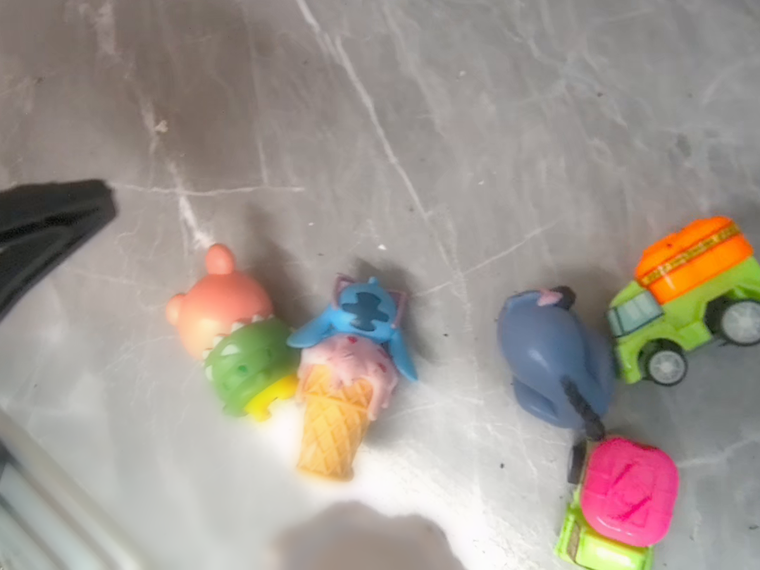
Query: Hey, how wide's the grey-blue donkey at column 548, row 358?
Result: Roughly 32 millimeters.
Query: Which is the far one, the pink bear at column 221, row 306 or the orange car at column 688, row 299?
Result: The pink bear.
